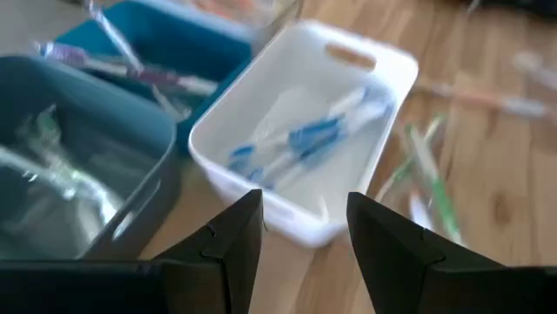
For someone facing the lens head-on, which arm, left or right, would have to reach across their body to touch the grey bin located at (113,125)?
left
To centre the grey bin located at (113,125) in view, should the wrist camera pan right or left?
left
